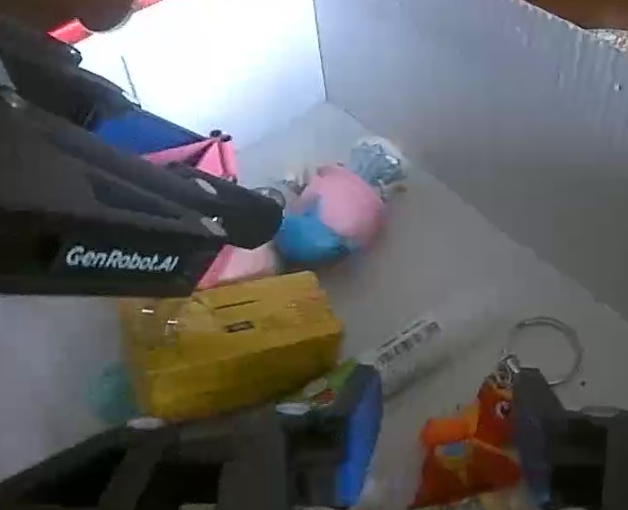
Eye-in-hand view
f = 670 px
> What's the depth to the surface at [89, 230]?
11.7 cm from the camera.
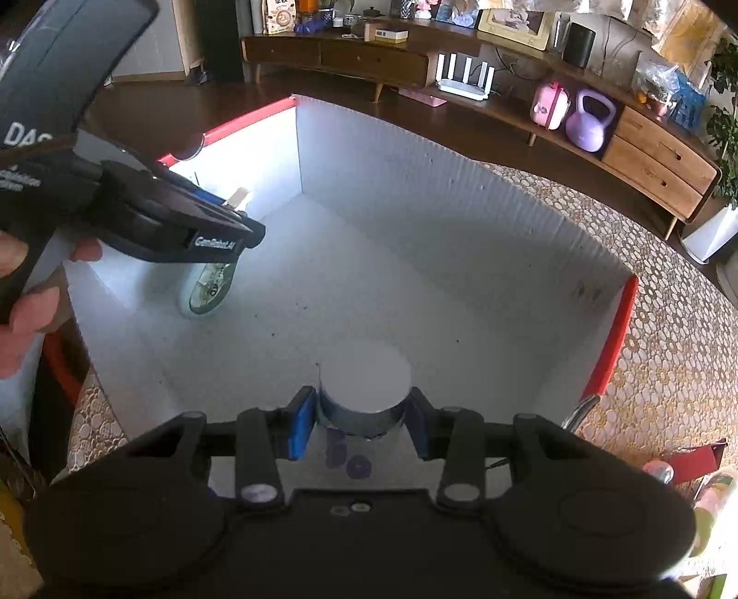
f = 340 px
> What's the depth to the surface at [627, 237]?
31.9 cm from the camera.
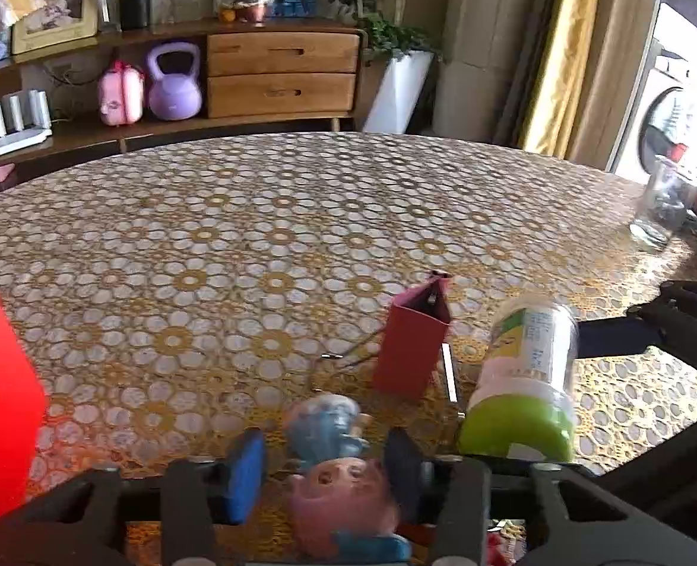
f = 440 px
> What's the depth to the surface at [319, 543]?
11.2 cm from the camera.
